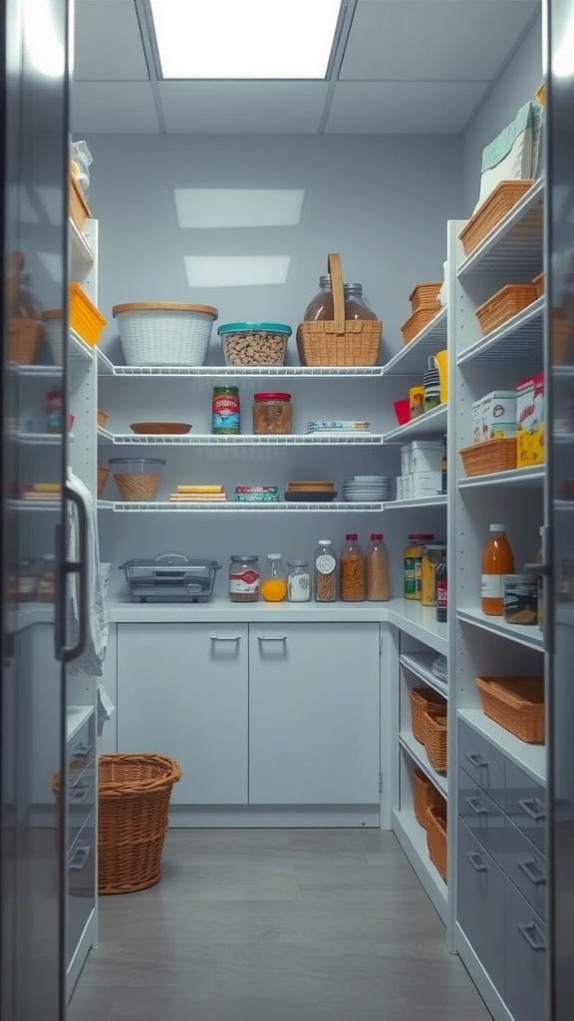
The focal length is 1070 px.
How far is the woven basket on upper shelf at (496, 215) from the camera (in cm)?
252.3
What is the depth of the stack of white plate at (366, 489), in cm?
419.9
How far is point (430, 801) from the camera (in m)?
3.536
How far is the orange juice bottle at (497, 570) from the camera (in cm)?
270.7
